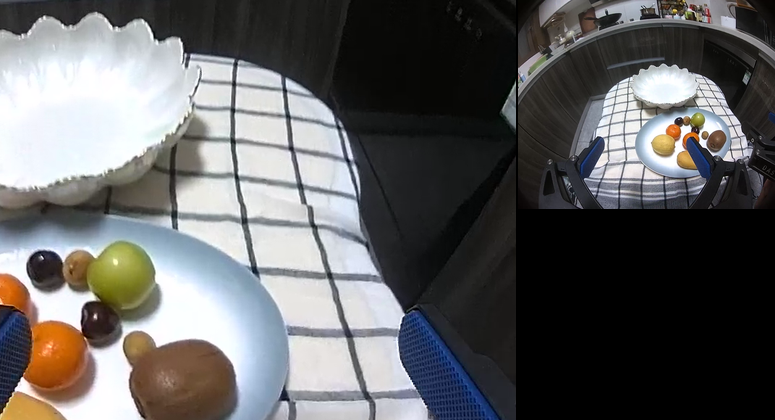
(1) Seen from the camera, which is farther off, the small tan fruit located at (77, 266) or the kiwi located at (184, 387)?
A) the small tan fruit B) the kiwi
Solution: A
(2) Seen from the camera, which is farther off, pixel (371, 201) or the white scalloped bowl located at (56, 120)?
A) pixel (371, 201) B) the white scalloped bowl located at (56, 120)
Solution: A
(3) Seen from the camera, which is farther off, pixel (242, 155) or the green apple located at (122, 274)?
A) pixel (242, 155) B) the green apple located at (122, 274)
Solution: A
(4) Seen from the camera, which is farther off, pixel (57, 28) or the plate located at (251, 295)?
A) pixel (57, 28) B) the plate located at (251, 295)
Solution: A
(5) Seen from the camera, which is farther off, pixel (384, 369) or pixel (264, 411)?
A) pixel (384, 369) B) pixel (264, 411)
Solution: A
